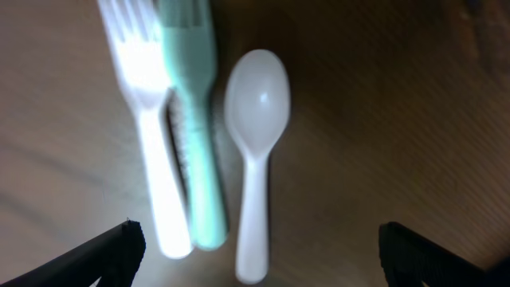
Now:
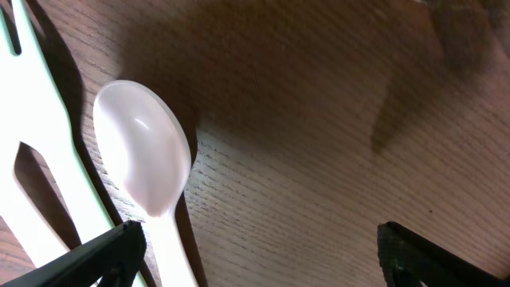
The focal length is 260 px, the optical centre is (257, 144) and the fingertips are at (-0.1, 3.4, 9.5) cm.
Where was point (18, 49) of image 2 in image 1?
[198, 22]
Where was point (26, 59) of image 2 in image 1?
[203, 29]
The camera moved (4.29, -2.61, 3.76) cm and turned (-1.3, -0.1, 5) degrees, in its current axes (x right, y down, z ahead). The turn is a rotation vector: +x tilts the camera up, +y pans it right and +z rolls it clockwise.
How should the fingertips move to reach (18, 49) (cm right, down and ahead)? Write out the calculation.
Match in image 1: (198, 22)
Lens distortion: small
Without the rotation = (198, 22) rotated by (1.3, 0.1, -5) degrees = (187, 20)
Disparity in x = 187 - 18 = 169 px
Pixels from centre = 187 - 257 = -70 px
Depth = (focal length * move right - pixels from centre * move ahead) / disparity = (260 * 4.29 - (-70) * 3.76) / 169 = (1115.4 - (-263.2)) / 169 = 1378.6 / 169 = 8.2 cm
Right of the camera = (x - centre x) * depth / focal length = (18 - 257) * 8.2 / 260 = -7.5 cm
Down from the camera = (y - centre y) * depth / focal length = (49 - 144) * 8.2 / 260 = -3.0 cm
From the fingertips = (right, down, depth) - fingertips = (-7.5, -3.0, 8.2) - (-0.1, 3.4, 9.5) = (-7.4, -6.4, -1.3) cm
If I closed now, would that point be between the fingertips? no
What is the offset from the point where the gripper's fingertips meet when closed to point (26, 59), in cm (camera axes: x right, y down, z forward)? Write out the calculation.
Match in image 1: (203, 29)
Lens distortion: small
Without the rotation = (203, 29) rotated by (1.3, 0.1, -5) degrees = (193, 27)
Disparity in x = 193 - 26 = 167 px
Pixels from centre = 193 - 257 = -64 px
Depth = (focal length * move right - pixels from centre * move ahead) / disparity = (260 * 4.29 - (-64) * 3.76) / 167 = (1115.4 - (-240.64)) / 167 = 1356.04 / 167 = 8.1 cm
Right of the camera = (x - centre x) * depth / focal length = (26 - 257) * 8.1 / 260 = -7.2 cm
Down from the camera = (y - centre y) * depth / focal length = (59 - 144) * 8.1 / 260 = -2.6 cm
From the fingertips = (right, down, depth) - fingertips = (-7.2, -2.6, 8.1) - (-0.1, 3.4, 9.5) = (-7.1, -6.0, -1.4) cm
If I closed now, would that point be between the fingertips? no
